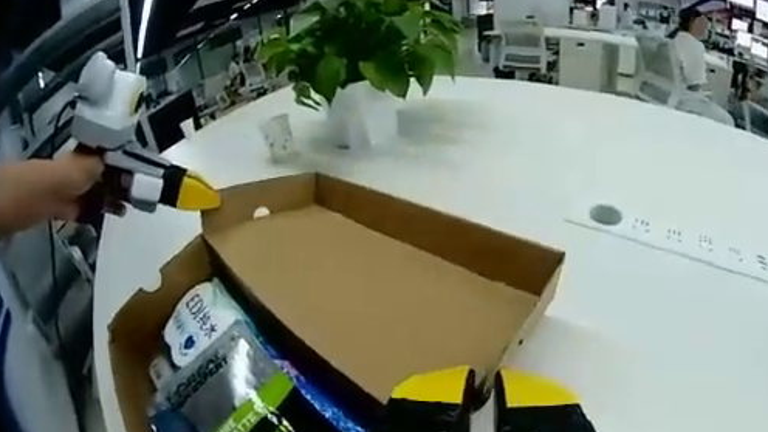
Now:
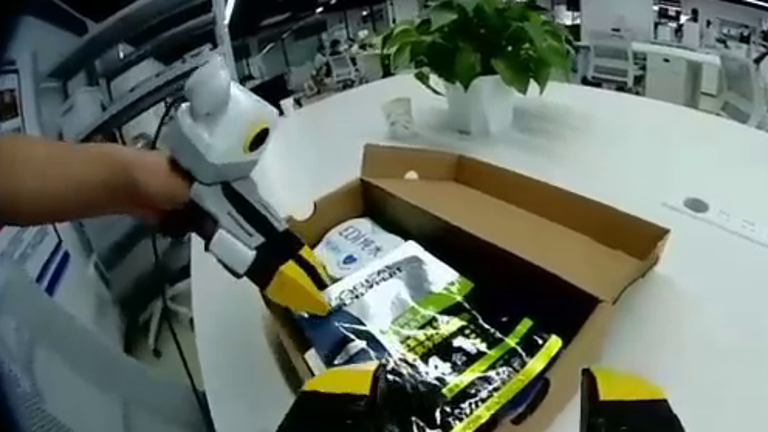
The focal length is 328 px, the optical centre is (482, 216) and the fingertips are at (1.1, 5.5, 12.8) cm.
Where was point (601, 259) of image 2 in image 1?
[485, 300]
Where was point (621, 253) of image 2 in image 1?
[510, 288]
